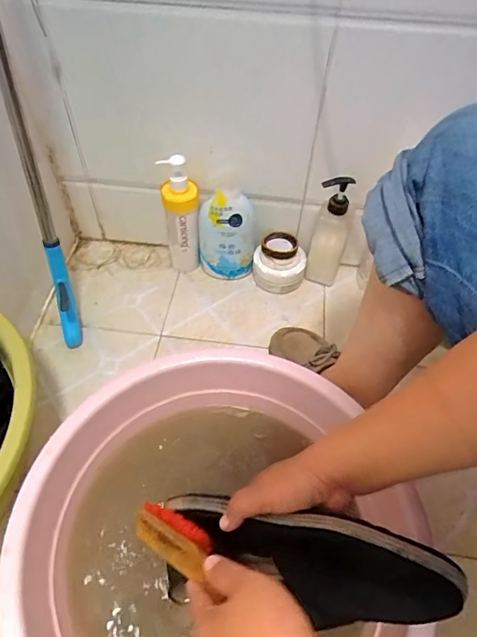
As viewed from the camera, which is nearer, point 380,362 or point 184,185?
point 380,362

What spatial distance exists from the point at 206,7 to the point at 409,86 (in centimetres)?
32.8

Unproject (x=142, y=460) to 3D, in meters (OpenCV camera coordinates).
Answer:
(-0.125, 0.185, 0.563)

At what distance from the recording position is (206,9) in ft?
2.18

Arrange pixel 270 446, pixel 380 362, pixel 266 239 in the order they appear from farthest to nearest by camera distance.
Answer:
pixel 266 239 > pixel 270 446 > pixel 380 362

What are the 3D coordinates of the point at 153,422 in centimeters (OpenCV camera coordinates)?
(-11.4, 13.9, 58.0)

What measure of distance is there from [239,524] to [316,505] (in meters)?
0.07

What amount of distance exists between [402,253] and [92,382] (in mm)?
562

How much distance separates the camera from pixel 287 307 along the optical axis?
888 mm

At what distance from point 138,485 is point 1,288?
495mm

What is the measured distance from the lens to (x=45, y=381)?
2.488 ft

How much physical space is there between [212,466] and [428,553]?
0.30m

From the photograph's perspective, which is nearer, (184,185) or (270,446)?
(270,446)

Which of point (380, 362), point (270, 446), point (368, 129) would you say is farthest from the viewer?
point (368, 129)

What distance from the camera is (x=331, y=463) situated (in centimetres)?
37.5

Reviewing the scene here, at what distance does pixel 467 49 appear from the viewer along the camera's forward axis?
0.61 metres

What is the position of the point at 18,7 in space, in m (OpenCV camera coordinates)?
(-0.319, -0.450, 0.620)

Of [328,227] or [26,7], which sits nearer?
[26,7]

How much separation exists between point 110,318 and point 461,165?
66.0 cm

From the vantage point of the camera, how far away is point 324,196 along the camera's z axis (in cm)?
81.0

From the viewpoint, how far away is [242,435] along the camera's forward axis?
1.987 feet

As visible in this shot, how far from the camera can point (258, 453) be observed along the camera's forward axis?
1.984 feet

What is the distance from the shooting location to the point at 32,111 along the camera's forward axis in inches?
29.68
